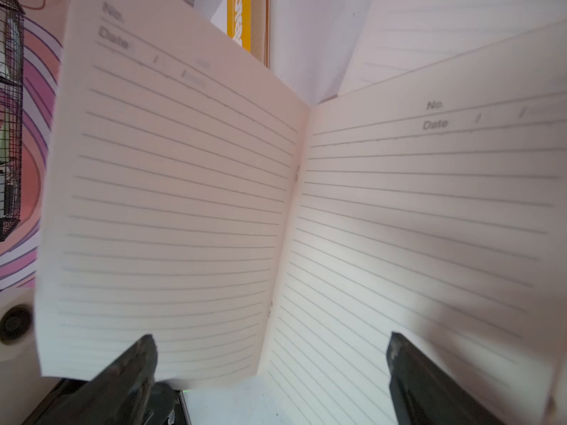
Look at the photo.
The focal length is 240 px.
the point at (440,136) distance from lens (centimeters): 10.8
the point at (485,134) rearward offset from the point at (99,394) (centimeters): 3.2
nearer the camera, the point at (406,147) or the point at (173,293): point at (406,147)
